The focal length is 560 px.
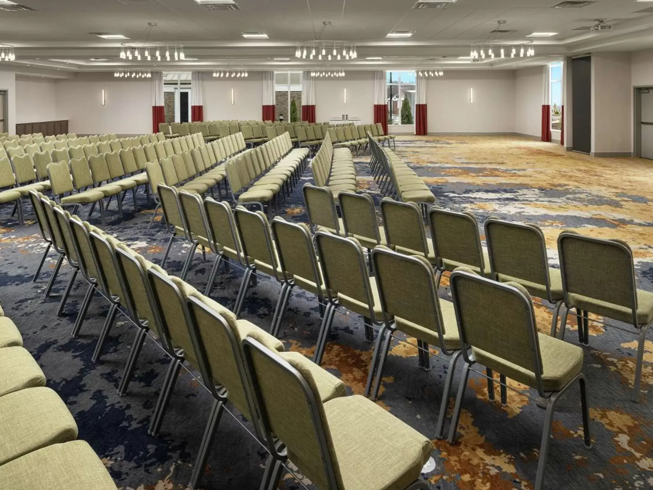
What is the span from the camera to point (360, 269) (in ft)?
10.3

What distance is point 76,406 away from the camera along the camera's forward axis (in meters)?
3.20

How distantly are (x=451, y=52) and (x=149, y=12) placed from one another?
444 inches

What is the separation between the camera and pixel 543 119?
24.7m

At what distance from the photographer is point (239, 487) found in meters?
2.52

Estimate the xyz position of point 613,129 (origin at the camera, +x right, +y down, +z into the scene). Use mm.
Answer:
(9445, -3799, 18414)

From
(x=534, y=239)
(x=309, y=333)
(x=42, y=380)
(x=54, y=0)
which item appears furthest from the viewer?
(x=54, y=0)

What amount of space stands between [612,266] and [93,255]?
3.26m

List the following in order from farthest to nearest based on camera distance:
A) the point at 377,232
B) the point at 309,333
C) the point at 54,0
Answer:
the point at 54,0, the point at 377,232, the point at 309,333

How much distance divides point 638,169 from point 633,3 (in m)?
5.55

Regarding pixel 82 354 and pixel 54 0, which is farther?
pixel 54 0

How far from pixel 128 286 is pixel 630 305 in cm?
288

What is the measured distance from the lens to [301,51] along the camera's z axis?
1466cm

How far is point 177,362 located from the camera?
2961 mm

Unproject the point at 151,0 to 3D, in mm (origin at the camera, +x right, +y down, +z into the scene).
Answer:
(-3057, -4262, 9682)

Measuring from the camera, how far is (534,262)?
3.62m

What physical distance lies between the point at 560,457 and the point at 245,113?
91.0 ft

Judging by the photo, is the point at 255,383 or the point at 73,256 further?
the point at 73,256

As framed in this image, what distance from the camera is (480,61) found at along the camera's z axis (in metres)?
23.8

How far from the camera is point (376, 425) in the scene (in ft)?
6.96

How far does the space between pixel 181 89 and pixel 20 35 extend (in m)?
15.0

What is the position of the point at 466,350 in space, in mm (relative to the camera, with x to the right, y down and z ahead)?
(693, 520, 2805)
